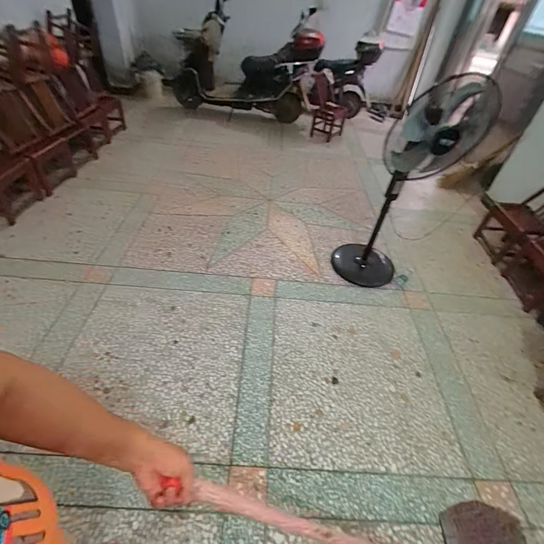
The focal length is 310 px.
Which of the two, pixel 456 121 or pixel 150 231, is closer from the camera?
pixel 456 121

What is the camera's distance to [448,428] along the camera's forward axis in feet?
4.493

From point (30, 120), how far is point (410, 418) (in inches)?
119.36

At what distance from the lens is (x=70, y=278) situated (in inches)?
72.14

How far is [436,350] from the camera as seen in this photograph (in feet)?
5.572

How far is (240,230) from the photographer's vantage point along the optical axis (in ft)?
7.655

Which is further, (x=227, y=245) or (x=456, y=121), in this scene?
(x=227, y=245)

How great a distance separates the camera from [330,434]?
4.293 ft

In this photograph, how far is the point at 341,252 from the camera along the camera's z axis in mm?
2257

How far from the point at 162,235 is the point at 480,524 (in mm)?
2197

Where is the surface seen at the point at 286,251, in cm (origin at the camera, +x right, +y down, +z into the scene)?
(10.1, -14.5, 220.0)

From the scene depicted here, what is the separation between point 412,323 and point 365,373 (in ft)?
1.688

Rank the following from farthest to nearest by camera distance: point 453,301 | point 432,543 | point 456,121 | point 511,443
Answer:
point 453,301 → point 456,121 → point 511,443 → point 432,543

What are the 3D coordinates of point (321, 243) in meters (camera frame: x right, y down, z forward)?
(0.369, -0.209, 2.293)

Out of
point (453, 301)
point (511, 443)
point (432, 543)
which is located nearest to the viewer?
point (432, 543)

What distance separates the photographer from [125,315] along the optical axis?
1666 mm

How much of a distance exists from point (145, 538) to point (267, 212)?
2070 mm

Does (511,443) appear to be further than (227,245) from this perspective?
No

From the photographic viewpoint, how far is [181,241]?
7.054 feet

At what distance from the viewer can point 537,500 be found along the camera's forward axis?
3.951 ft

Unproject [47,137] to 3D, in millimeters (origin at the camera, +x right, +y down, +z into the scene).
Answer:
(-1657, -991, 2277)

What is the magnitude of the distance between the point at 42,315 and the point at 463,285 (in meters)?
2.601

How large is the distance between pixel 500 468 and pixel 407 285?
3.458 feet
